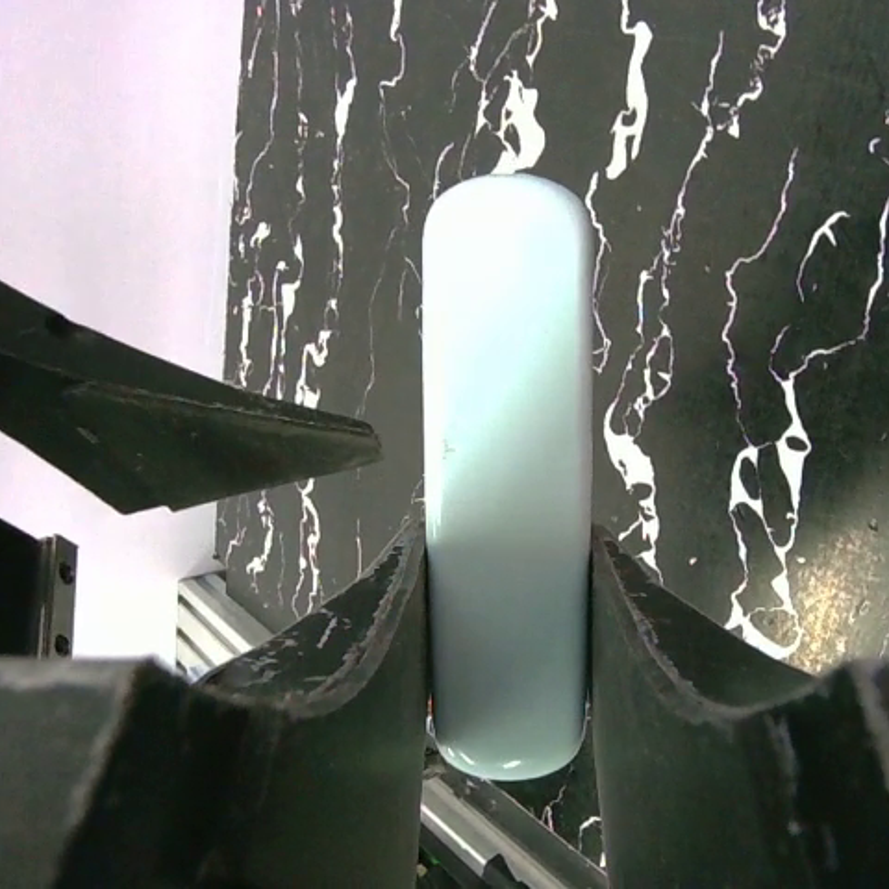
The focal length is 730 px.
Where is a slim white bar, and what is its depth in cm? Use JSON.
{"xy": [508, 239], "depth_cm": 11.5}
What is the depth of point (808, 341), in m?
0.226
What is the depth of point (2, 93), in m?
0.386
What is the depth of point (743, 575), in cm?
24.8
